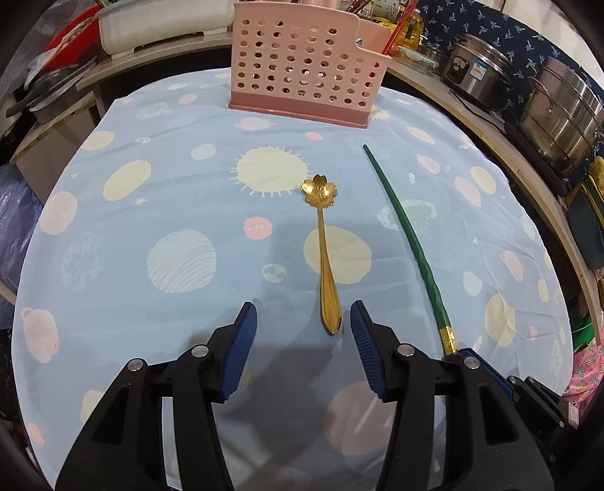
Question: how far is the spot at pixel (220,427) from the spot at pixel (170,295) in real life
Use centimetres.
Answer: Roughly 8.1cm

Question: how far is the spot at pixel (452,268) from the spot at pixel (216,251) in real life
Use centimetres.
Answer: Roughly 18.2cm

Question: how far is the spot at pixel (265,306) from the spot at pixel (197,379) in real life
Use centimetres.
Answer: Roughly 7.0cm

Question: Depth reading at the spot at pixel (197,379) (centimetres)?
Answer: Roughly 6.0cm

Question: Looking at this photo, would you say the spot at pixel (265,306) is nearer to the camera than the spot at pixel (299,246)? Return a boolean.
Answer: True

